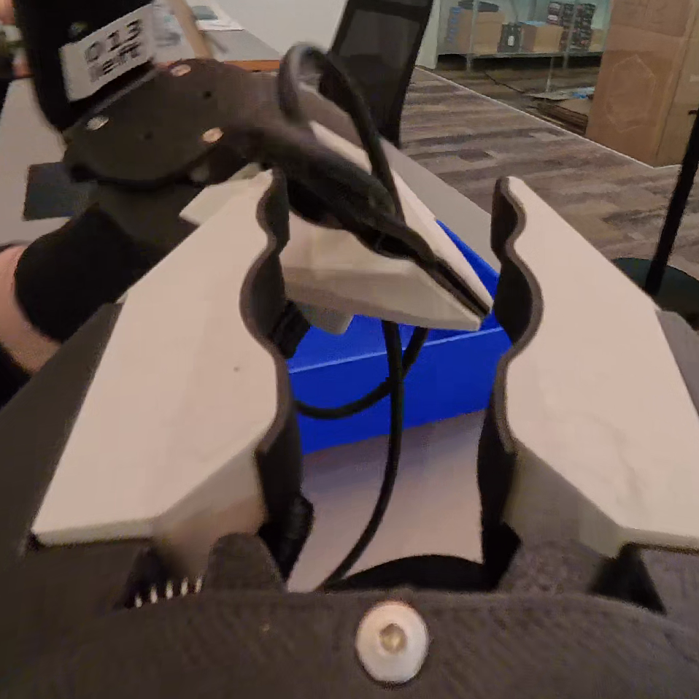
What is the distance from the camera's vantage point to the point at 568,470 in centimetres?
7.0

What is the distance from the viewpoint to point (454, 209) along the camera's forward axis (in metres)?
0.960

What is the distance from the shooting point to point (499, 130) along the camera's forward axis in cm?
362.4

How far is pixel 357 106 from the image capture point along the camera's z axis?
16.6cm

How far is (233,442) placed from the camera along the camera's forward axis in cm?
7.5

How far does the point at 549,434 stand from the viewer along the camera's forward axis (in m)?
0.074
